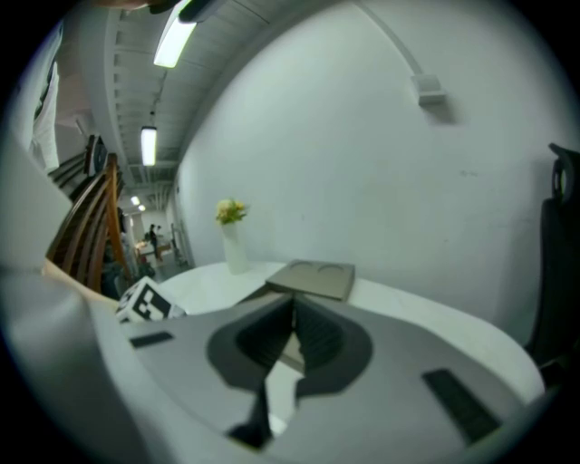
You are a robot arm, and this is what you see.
How much farther the point at 240,105 is than the point at 294,153 from the camera: 17 centimetres.
Of the point at 286,337 and the point at 314,107, the more distant from the viewpoint is the point at 314,107.
The Euclidean distance from the point at 240,105 to the point at 328,248 measures 106 centimetres.
In the real scene, the point at 294,153 and the point at 286,337 are separated by 60 centimetres, point to point.
